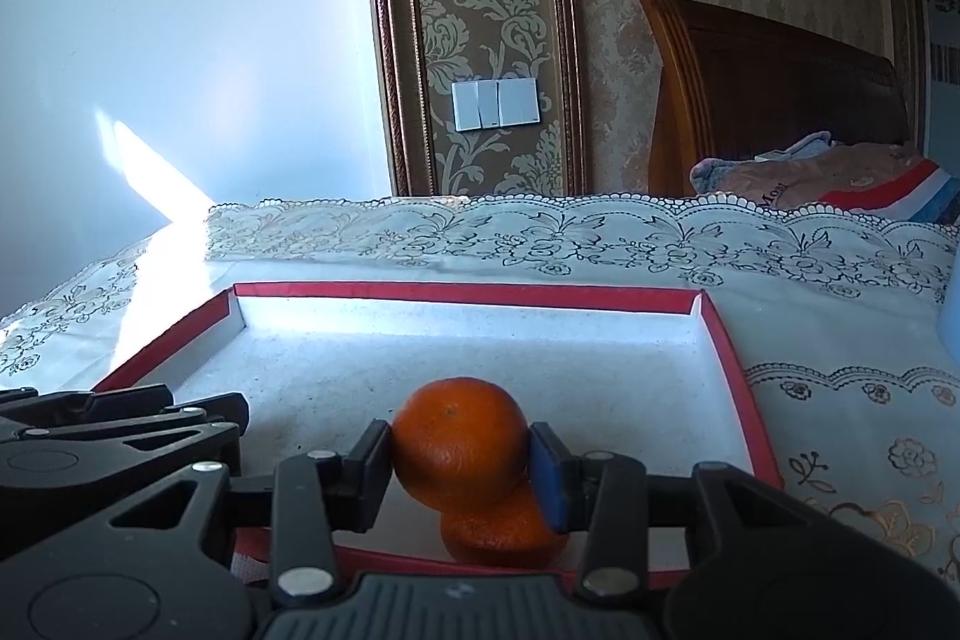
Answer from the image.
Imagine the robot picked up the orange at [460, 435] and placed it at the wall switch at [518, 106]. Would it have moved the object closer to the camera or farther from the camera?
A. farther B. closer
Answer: A.
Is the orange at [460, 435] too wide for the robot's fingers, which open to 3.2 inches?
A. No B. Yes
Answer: A.
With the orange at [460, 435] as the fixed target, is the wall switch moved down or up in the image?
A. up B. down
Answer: B.
